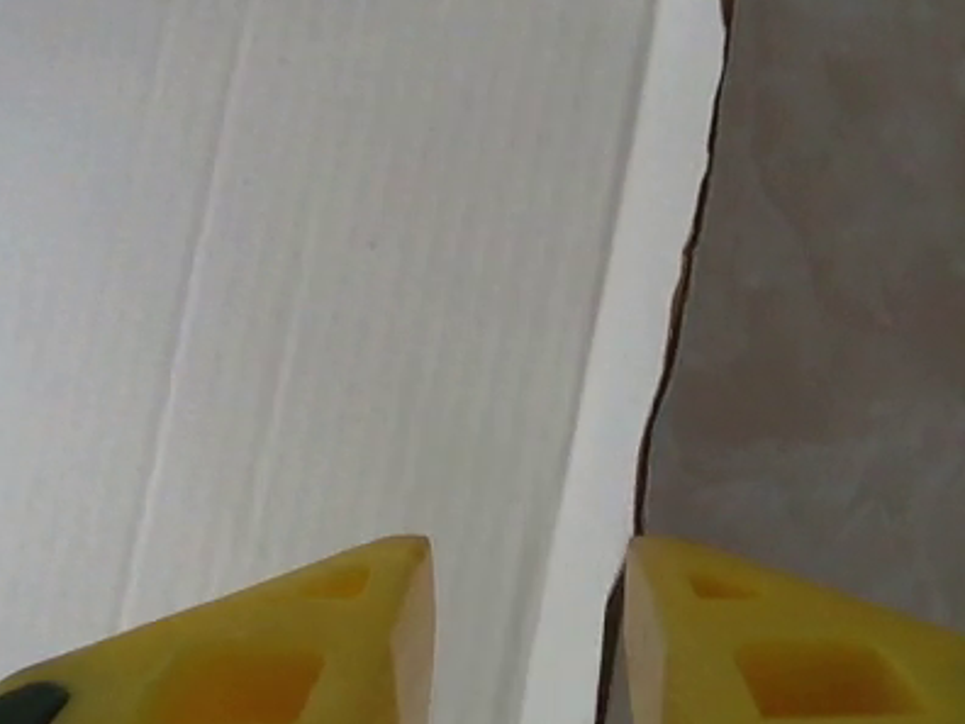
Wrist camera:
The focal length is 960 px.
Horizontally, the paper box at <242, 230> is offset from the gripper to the left.
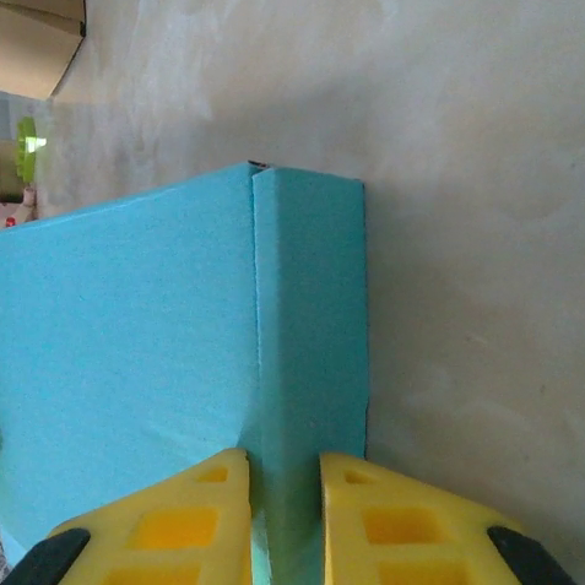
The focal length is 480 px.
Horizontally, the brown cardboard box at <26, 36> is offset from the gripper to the left.
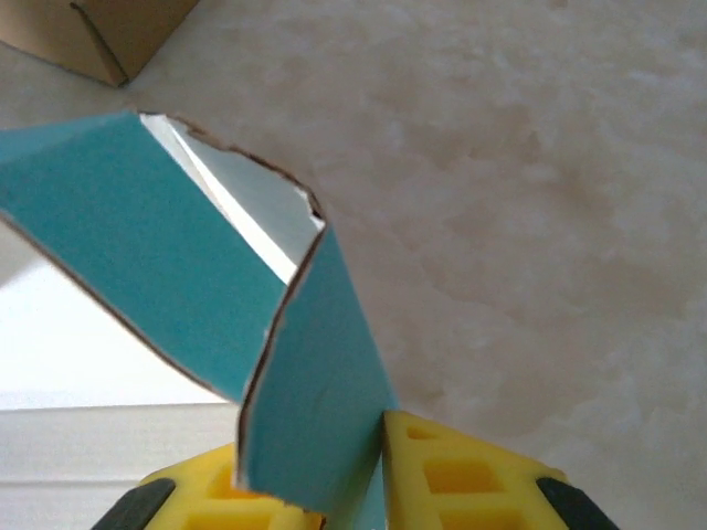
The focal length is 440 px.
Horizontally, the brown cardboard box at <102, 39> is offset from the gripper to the left.
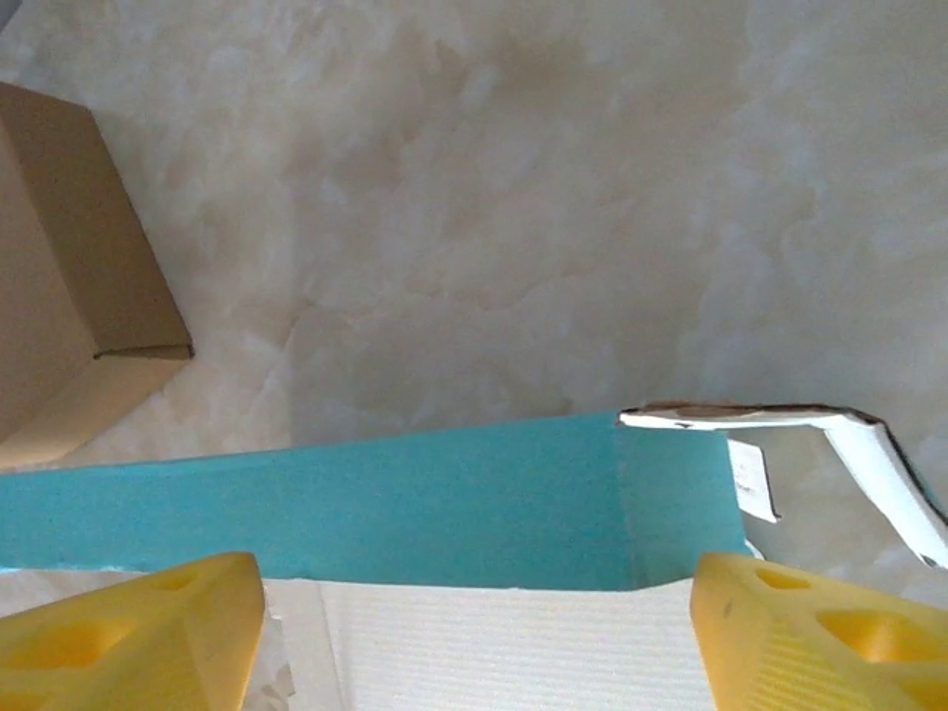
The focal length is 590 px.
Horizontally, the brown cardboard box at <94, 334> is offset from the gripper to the left.
